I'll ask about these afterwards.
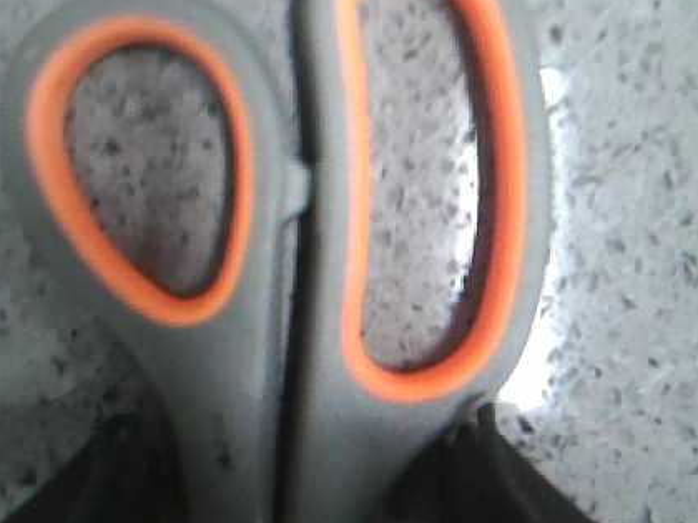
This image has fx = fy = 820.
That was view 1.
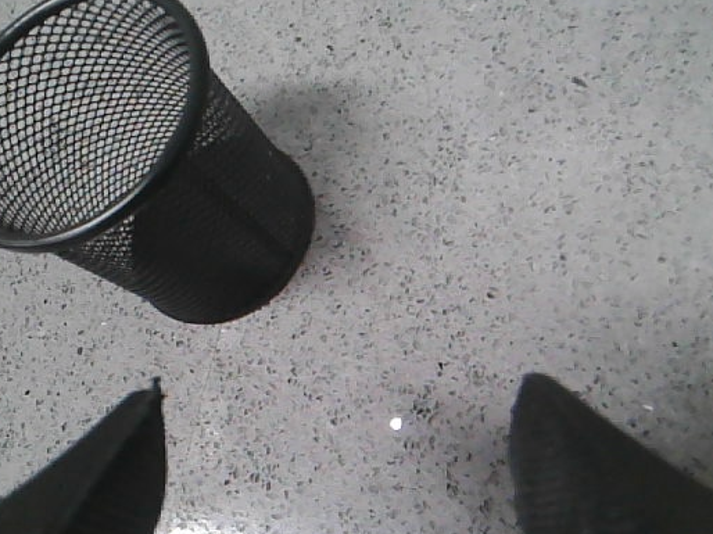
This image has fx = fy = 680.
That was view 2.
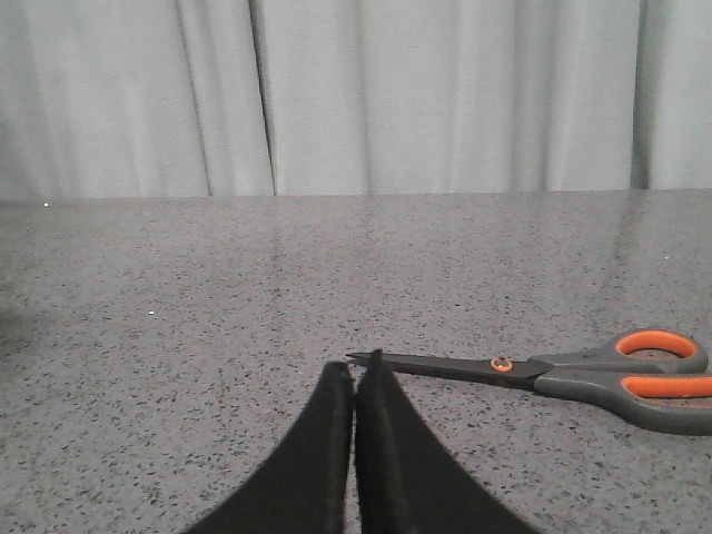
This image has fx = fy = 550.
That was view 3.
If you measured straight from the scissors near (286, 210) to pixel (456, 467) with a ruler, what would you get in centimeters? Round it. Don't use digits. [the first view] Four centimetres.
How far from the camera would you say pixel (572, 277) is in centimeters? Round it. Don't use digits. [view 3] Forty centimetres.
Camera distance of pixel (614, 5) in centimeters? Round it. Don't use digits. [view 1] Thirteen centimetres.
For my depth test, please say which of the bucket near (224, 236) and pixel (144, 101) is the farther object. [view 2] Pixel (144, 101).
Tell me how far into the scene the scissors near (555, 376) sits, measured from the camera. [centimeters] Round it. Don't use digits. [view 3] Twenty-seven centimetres.
